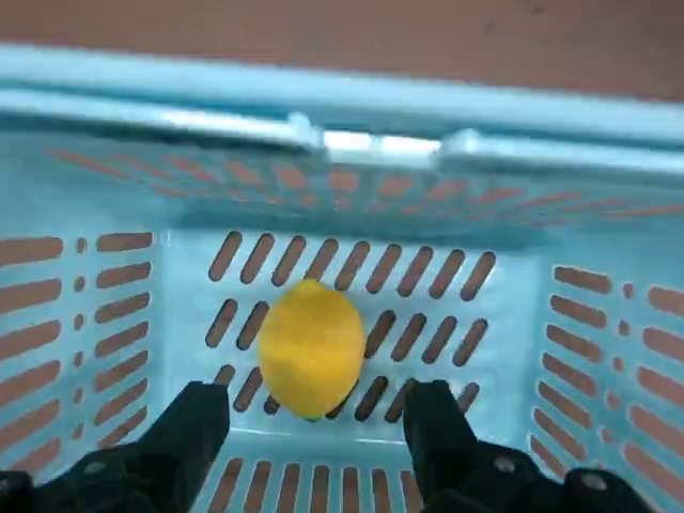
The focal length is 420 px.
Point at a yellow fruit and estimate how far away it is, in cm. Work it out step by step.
Location: (310, 347)
Edges: (282, 406), (339, 292)
Apparent size = sqrt((339 - 282)^2 + (406 - 292)^2) = 127 px
Real size: about 7.8 cm
Depth = focal length * real size / apparent size = 420 * 7.8 / 127 = 25.8 cm
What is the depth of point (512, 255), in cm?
28.4
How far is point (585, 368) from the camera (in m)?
0.231
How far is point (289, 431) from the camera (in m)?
0.295
